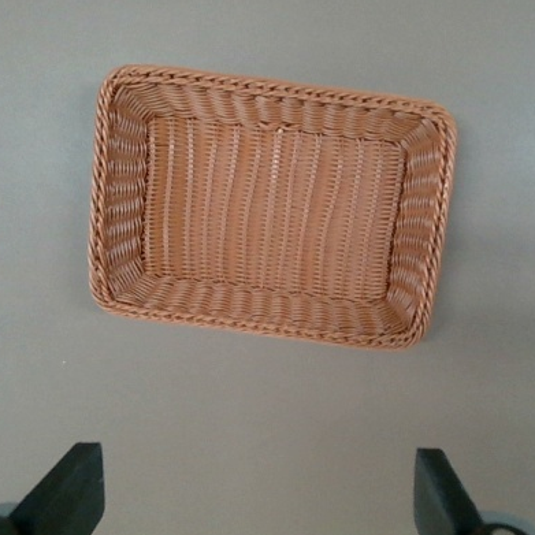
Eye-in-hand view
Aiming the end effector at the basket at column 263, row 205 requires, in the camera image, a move up.
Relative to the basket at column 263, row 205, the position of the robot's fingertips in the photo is lower.
